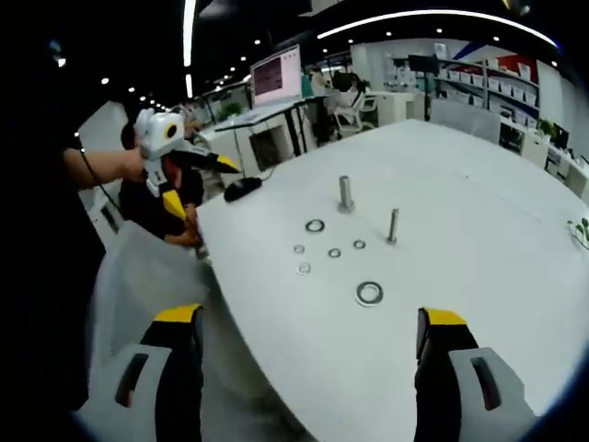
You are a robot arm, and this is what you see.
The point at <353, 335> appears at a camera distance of 190mm.
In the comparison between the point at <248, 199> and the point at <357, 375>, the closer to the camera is the point at <357, 375>.
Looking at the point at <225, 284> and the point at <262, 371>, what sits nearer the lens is the point at <262, 371>.
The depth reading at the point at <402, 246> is 269mm.
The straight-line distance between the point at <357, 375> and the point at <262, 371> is 105mm.
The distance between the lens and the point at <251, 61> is 3331mm.
